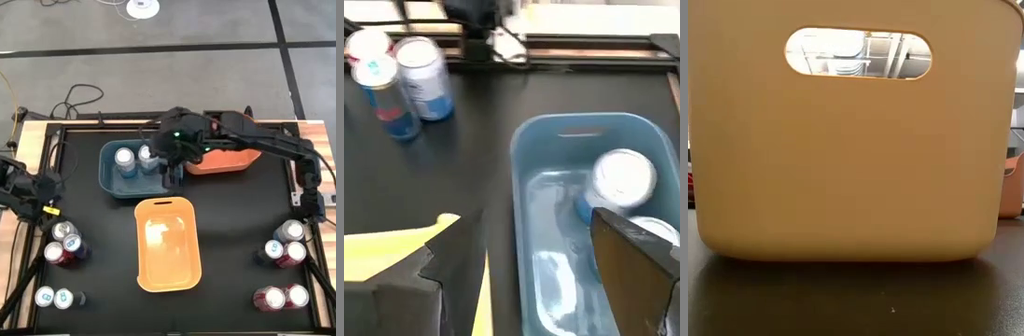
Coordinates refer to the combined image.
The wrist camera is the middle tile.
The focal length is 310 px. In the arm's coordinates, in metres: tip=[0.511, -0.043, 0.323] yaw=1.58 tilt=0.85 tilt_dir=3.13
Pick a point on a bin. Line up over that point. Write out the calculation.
Bin: pixel (579, 149)
Where the gripper would land: (510, 300)
Error right in the picture ≈ 0.095 m
Error up in the picture ≈ 0.192 m
Picture right, in the arm's axes = (cos(yaw), sin(yaw)) = (cos(1.58), sin(1.58)) = (-0.009, 1.000)
Picture up, in the arm's axes = (-sin(yaw), cos(yaw)) = (-1.000, -0.009)
Move = error right × picture right + error up × picture up = 0.095 × (-0.009, 1.000) + 0.192 × (-1.000, -0.009) = (-0.193, 0.093) m
Goal = tip + move = (0.511, -0.043) + (-0.193, 0.093) = (0.318, 0.050) m
Length of the move = √((-0.193)² + 0.093²) = 0.214 m
Lined up already (within 0.02 m)? 0.214 ≥ 0.02, so no
